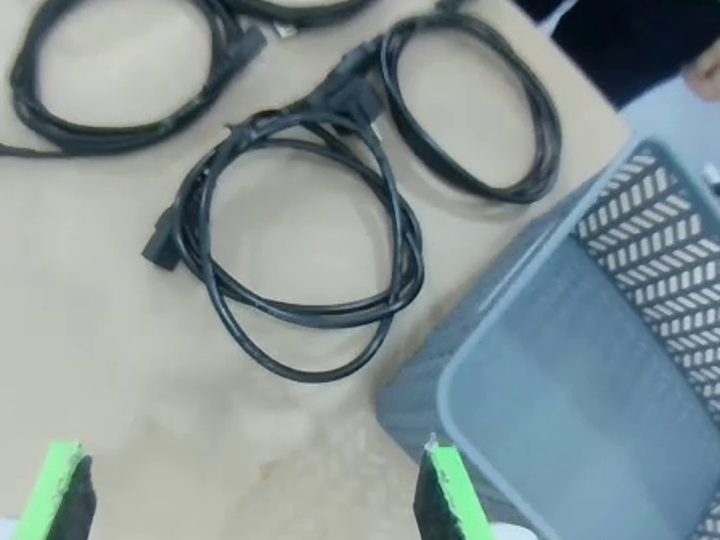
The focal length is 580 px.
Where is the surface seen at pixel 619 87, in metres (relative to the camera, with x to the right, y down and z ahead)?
(0.393, -0.277, 0.800)

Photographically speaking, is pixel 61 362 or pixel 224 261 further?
pixel 224 261

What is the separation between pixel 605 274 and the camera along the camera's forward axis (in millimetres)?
422

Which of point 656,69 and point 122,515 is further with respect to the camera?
point 656,69

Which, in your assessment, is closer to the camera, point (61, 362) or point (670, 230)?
point (61, 362)

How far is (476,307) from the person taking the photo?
0.317m

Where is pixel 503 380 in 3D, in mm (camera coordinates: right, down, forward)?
(97, 73, 380)

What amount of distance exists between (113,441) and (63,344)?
0.064 metres

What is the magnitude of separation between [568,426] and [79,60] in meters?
0.426

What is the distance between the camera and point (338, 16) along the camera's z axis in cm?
40.4

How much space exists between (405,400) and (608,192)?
7.78 inches

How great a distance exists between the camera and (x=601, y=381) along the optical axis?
0.402m

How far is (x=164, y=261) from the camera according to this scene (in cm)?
32.7

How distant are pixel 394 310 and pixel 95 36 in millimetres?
281

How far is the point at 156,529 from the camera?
0.303m

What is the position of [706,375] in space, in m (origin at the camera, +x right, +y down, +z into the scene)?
(0.275, 0.079, 0.403)

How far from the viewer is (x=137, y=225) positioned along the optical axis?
0.342 meters

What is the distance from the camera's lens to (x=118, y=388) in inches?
12.49

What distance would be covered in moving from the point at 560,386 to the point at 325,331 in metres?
0.171

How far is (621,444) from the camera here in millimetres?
395

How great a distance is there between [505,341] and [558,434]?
0.253 feet

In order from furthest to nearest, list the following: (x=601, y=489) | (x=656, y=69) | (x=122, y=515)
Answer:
(x=656, y=69) > (x=601, y=489) > (x=122, y=515)

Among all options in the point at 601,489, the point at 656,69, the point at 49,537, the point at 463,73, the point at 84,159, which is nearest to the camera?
the point at 49,537
